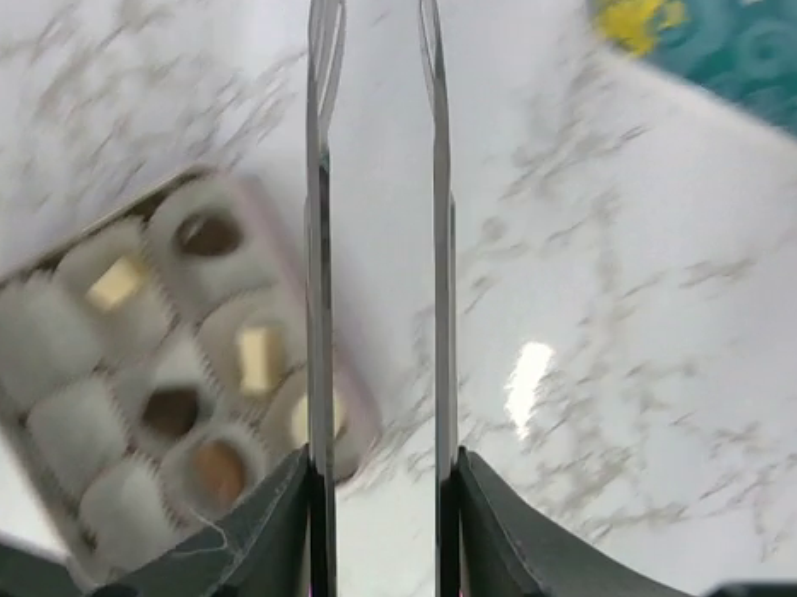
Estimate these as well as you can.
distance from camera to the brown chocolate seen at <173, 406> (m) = 0.38
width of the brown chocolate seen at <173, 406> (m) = 0.03
